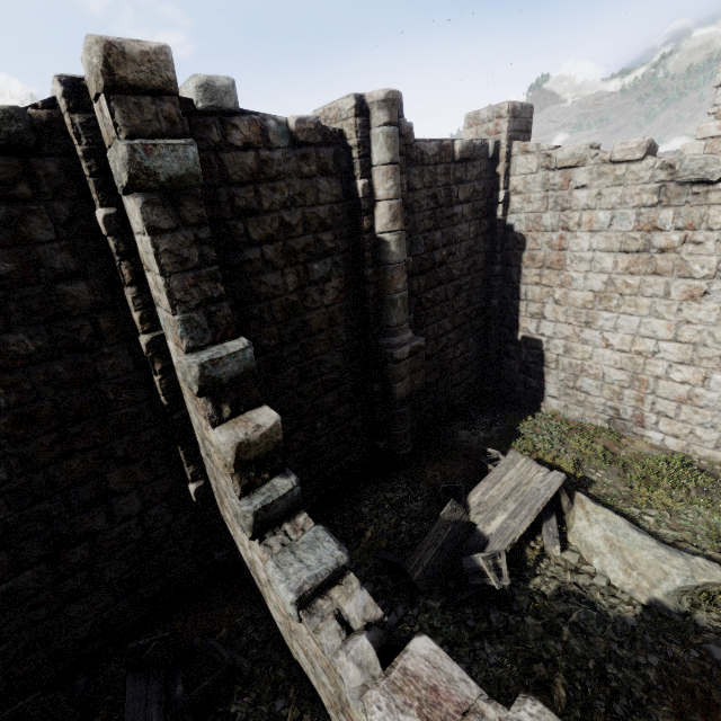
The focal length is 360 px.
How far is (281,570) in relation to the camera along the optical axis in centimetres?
430

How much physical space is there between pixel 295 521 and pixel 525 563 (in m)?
4.48

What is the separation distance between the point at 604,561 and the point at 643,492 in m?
2.37

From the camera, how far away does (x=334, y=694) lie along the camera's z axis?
162 inches

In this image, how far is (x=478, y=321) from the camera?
11117 mm

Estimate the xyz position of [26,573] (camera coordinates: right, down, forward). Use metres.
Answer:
(-4.76, 3.04, 5.14)

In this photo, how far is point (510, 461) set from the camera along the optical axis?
26.5 feet

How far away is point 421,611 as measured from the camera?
6047 mm

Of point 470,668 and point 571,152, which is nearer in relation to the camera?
point 470,668

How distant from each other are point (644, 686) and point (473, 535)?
9.43 ft

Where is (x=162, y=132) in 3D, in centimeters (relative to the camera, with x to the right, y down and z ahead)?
(-223, -257, 407)

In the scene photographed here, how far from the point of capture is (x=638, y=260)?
26.8 feet

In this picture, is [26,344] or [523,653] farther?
[523,653]

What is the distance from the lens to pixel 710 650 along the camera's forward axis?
4.98 meters

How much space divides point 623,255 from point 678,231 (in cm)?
103

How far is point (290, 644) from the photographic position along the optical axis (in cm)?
531

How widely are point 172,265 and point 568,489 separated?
8.83 m

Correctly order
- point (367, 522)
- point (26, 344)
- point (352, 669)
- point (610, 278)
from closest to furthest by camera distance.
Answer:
point (352, 669)
point (26, 344)
point (367, 522)
point (610, 278)

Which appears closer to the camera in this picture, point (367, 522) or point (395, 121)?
point (395, 121)

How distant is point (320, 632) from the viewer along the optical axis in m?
3.94

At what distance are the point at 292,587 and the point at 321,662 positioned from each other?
0.90 meters

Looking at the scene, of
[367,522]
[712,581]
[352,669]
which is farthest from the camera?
[367,522]

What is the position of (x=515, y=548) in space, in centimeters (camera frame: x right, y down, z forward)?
(297, 360, 691)
